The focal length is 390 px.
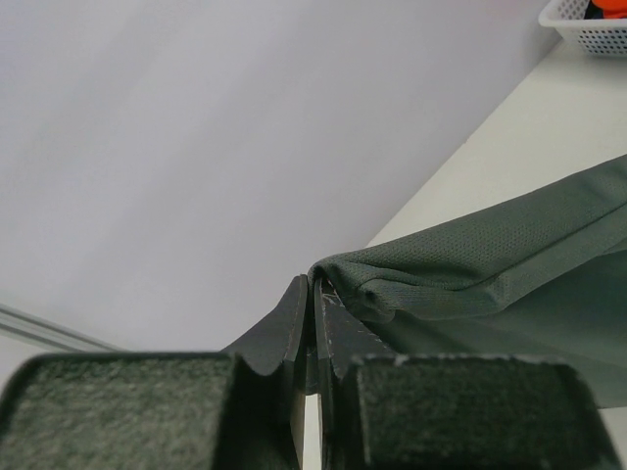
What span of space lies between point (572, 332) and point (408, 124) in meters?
0.552

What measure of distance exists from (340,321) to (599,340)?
22.4cm

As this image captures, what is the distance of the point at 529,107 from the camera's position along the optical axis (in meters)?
0.723

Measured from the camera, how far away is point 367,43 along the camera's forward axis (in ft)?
2.004

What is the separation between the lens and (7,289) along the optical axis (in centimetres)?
57.0

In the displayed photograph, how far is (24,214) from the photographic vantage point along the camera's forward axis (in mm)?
533

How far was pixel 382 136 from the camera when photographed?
2.304ft

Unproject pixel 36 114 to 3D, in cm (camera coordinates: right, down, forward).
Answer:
(-35.7, -16.3, 48.6)

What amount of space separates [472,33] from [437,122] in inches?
6.29

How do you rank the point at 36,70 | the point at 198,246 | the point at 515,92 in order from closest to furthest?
the point at 36,70
the point at 198,246
the point at 515,92

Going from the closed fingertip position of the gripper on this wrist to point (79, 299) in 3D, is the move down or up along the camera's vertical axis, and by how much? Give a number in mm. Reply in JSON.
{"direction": "down", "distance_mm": 78}

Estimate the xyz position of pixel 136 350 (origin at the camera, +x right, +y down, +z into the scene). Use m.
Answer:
(-0.333, 0.203, 0.710)

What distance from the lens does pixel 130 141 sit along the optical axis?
54.3cm

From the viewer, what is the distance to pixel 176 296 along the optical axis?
0.690 metres

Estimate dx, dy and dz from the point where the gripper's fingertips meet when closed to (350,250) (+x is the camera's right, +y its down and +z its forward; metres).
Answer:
(0.073, 0.002, 0.651)

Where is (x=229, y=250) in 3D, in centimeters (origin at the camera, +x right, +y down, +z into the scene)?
(-15.4, 1.6, 68.8)

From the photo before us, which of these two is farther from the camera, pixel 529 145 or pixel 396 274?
pixel 529 145

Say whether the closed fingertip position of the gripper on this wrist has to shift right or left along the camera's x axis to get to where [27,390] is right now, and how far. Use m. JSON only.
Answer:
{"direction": "left", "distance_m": 0.023}

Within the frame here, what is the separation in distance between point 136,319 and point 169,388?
729 millimetres

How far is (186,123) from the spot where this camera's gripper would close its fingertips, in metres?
0.491

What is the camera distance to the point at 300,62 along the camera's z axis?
584mm

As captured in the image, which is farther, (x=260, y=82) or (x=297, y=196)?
(x=297, y=196)

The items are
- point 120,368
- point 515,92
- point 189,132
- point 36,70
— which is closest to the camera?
point 120,368

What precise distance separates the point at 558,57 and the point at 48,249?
962mm

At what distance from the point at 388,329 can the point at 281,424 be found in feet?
0.383

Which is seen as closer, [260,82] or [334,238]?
[260,82]

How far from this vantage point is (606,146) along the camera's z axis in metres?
0.590
